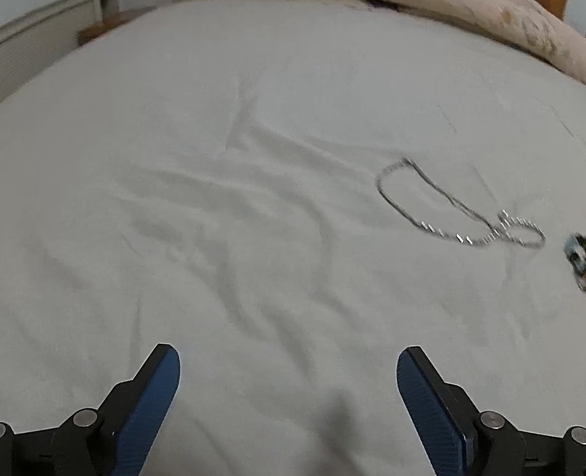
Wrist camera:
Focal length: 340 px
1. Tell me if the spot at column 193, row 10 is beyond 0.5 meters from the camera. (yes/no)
yes
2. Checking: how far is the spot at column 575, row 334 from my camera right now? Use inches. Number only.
6.8
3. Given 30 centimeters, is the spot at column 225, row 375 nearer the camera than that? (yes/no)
yes
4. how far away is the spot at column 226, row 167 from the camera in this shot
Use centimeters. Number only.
26.9
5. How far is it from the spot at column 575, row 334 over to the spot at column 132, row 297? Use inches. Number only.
11.8
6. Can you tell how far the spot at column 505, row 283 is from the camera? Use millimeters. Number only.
202
